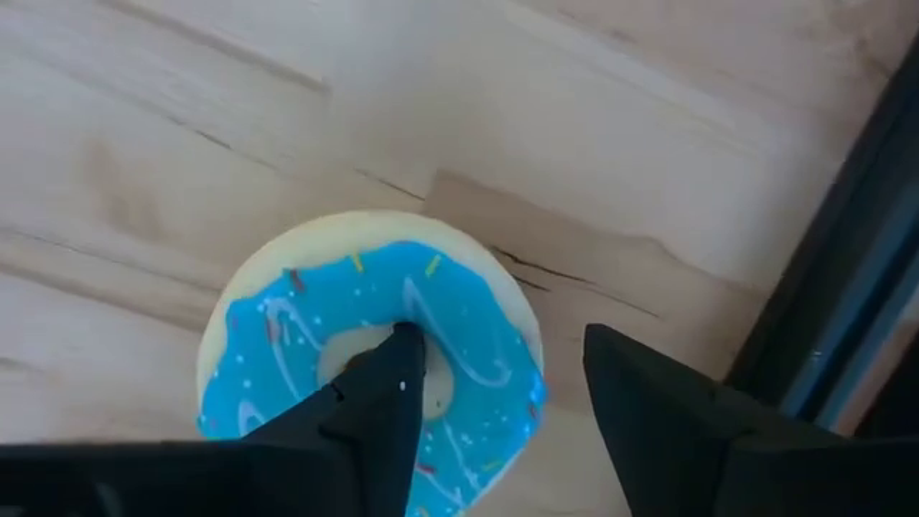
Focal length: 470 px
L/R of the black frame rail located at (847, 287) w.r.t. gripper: right
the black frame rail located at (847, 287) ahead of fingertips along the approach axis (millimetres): 18
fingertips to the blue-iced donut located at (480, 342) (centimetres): 1.0
